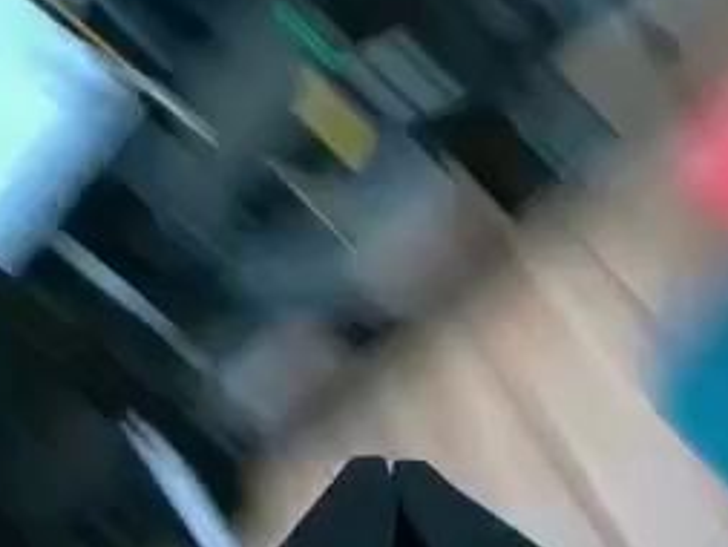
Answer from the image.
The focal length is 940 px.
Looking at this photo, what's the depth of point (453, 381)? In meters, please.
0.671 m
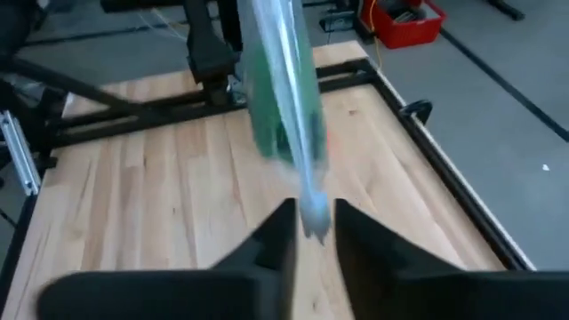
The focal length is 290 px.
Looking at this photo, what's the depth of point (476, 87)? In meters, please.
1.952 m
